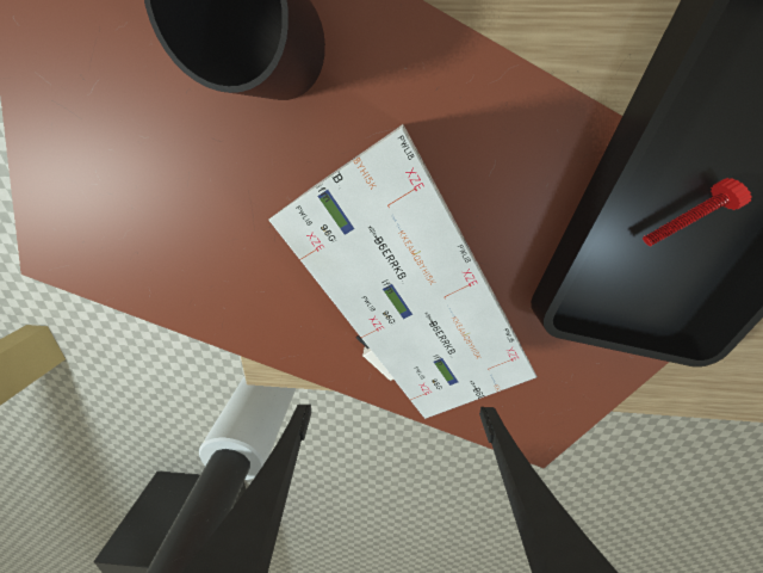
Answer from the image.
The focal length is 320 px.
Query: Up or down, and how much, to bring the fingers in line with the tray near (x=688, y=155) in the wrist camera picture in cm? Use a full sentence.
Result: In the end effector frame, the vertical misalignment between the approach axis and the tray is 9.5 centimetres up.
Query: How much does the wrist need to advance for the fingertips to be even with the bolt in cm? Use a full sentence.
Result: Counting only the direction the gripper points, the bolt is ahead of the jaw tips by 14.7 centimetres.
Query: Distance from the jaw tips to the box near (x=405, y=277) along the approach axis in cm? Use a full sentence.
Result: For the fingertips to be even with the box, the arm must advance 8.0 centimetres.
